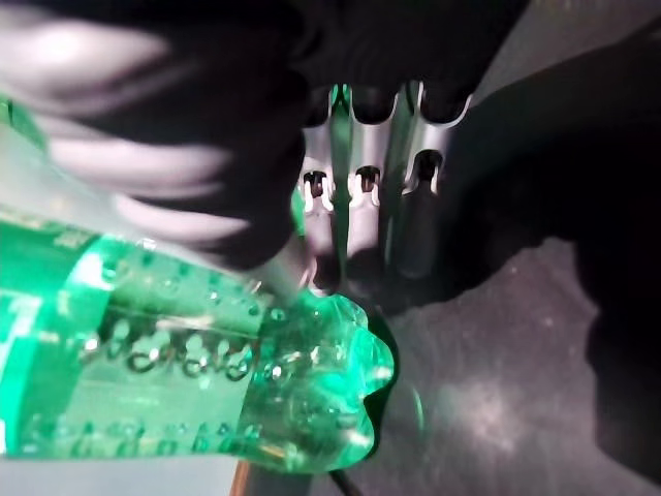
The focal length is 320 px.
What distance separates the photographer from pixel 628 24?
0.112 m

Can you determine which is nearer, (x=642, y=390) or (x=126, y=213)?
(x=126, y=213)

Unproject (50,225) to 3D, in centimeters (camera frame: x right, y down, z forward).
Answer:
(-7.1, -1.0, 8.8)

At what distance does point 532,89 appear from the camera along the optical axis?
5.20 inches

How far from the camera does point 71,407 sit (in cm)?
8.2

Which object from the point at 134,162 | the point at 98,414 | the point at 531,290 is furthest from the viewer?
the point at 531,290

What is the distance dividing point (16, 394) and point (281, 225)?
73 millimetres

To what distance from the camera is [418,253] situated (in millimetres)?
119

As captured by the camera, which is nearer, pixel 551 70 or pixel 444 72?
pixel 444 72

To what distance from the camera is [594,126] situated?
114 millimetres

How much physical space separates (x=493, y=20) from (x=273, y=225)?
59 mm

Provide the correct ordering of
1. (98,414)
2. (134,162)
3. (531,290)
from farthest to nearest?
(531,290) > (98,414) > (134,162)

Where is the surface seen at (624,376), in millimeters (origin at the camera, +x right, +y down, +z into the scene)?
(98, 36, 103)

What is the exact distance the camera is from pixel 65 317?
8.1 centimetres

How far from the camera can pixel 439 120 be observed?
8.9cm

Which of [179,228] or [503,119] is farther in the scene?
[503,119]

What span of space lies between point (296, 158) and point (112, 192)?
0.038 meters

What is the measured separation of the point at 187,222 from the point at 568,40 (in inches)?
6.10

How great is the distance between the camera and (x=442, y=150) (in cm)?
9.7

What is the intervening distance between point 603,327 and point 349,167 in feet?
0.326

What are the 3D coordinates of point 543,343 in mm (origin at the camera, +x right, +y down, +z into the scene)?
(84, 29, 120)

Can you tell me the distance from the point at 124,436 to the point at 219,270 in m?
0.050

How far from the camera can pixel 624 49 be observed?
4.37 inches
